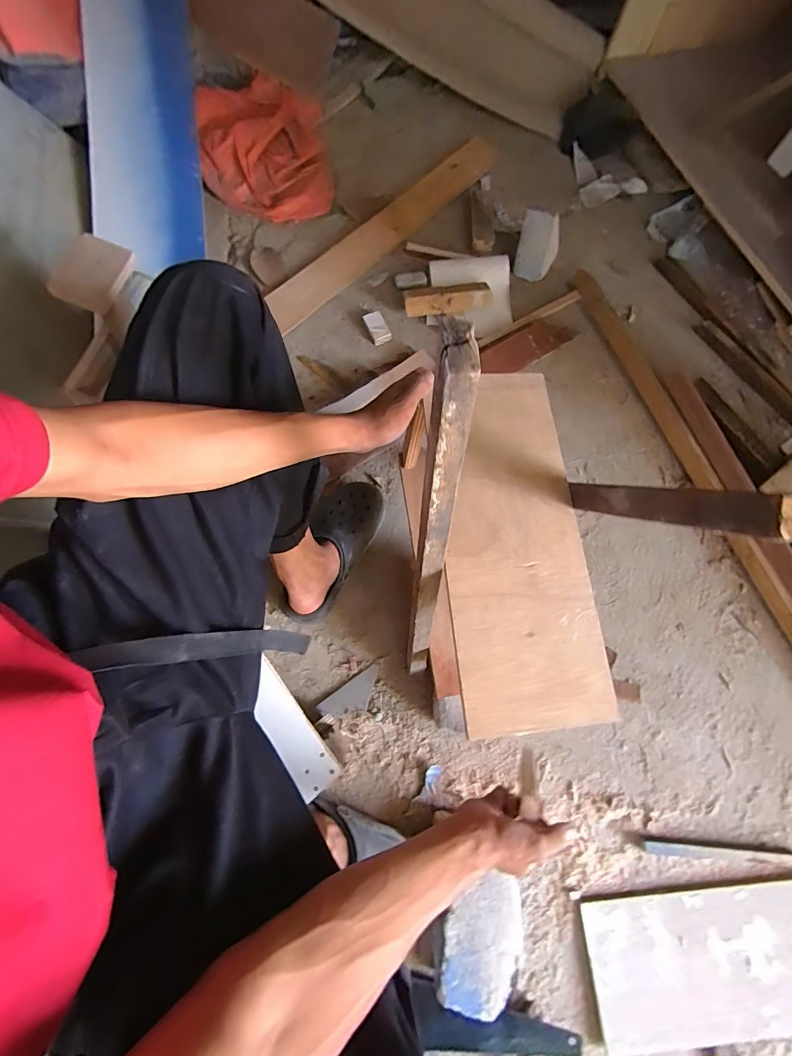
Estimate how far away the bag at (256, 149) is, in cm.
104.1
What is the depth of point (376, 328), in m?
0.920
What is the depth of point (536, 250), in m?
0.916
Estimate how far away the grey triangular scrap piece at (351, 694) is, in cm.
72.1
